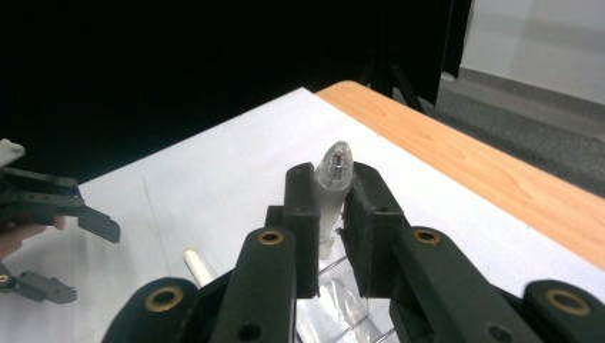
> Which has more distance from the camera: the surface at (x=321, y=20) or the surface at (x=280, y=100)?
The surface at (x=321, y=20).
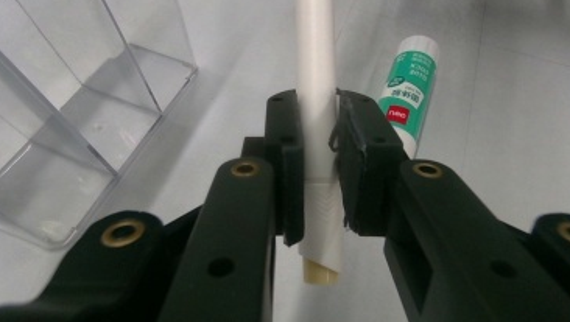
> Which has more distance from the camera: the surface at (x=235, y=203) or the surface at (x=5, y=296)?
The surface at (x=5, y=296).
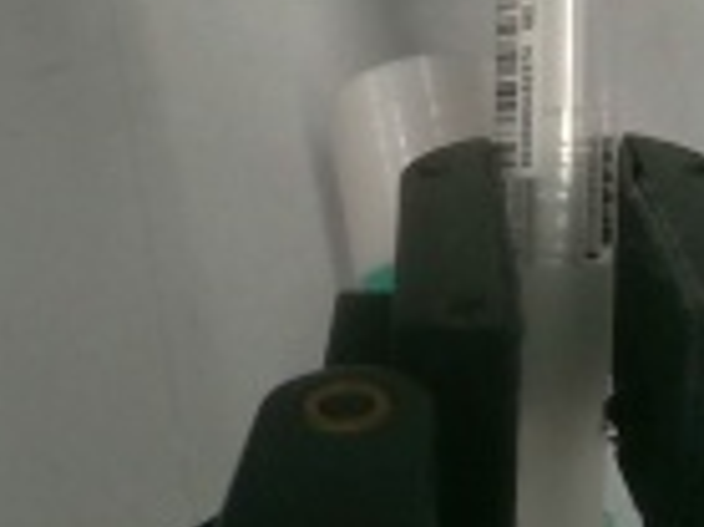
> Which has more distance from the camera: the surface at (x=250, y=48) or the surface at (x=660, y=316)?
The surface at (x=250, y=48).
